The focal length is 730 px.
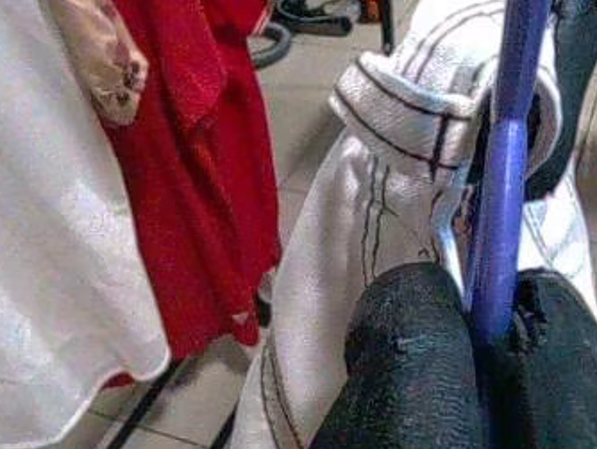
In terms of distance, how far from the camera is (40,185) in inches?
25.76

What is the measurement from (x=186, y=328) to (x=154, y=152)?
0.241 meters

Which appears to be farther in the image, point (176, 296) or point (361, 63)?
point (176, 296)

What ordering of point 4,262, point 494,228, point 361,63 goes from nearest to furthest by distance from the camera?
point 494,228
point 361,63
point 4,262

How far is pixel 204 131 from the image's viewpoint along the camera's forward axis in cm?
73.5

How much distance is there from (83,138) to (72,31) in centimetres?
10.9

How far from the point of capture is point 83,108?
62.7cm

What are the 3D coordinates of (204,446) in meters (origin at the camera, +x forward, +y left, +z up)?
(0.993, 0.122, -0.298)

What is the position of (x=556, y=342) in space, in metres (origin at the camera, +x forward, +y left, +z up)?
(0.070, -0.026, -0.012)

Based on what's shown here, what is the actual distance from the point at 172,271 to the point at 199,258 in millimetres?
33

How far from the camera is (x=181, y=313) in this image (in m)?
0.866

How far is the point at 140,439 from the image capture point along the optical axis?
1.027m

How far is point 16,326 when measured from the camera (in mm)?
723

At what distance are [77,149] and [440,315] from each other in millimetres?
615

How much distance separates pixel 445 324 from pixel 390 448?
0.056ft

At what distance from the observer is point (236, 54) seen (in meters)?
0.810

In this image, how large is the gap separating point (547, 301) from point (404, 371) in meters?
0.020

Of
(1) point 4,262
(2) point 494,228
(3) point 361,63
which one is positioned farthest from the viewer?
(1) point 4,262

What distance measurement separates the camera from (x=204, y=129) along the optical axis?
2.403 ft

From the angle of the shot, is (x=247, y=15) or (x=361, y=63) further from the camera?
(x=247, y=15)

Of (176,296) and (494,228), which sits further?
(176,296)

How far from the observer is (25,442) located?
808 millimetres

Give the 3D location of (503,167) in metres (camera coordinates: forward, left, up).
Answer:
(0.080, -0.023, 0.006)
